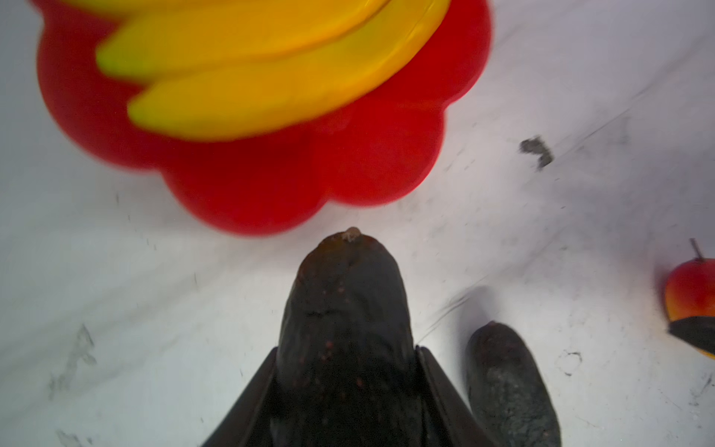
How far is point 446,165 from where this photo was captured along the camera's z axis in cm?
20.3

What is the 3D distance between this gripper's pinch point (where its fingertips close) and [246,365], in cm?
12.4

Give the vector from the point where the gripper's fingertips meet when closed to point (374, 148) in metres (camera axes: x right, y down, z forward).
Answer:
(0.016, -0.095, 0.073)

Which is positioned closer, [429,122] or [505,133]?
[429,122]

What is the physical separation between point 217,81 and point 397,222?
0.142m

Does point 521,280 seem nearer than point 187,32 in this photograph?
No

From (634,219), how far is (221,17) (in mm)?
350

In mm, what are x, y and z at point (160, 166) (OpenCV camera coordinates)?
(-100, -26, 131)

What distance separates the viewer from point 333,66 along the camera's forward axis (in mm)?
155

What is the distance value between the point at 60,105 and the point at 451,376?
291mm

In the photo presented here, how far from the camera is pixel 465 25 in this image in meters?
0.158

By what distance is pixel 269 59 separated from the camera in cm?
14.3

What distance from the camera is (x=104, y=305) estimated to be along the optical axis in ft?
0.560

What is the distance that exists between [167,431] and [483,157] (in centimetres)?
30.2

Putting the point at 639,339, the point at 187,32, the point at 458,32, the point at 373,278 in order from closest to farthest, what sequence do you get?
the point at 373,278, the point at 187,32, the point at 458,32, the point at 639,339

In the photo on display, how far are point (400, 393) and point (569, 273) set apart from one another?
22.9 cm

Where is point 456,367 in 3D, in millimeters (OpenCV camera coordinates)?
(84, 110, 201)

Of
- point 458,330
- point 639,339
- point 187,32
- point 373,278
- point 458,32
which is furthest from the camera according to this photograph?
point 639,339

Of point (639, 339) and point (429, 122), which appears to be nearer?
point (429, 122)

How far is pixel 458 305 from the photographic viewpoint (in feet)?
0.664

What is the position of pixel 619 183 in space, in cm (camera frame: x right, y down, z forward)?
(23.8, -3.0, 22.3)

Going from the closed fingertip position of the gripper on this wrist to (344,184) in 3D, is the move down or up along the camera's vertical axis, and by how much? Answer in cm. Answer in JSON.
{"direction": "up", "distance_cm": 7.1}

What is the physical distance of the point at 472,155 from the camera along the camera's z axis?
0.206 m

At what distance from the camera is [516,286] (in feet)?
0.685

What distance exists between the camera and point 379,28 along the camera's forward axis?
6.26 inches

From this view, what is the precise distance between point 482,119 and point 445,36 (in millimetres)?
71

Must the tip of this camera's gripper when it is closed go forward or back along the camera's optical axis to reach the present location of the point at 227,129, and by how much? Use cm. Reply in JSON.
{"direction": "forward", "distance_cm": 4.1}
